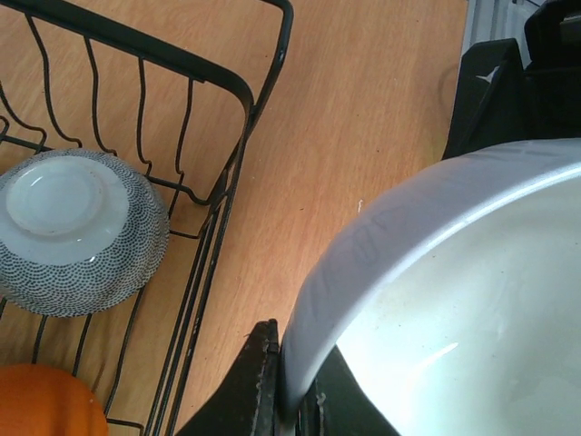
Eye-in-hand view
Tell me the distance from the viewpoint to the grey speckled bowl at (76,232). (Unit: centimetres) -> About 19.8 centimetres
whats closer to the camera the spot at (490,253) or the spot at (190,143) -> The spot at (490,253)
The spot at (409,355) and the spot at (349,377): which one is nearer to the camera? -> The spot at (349,377)
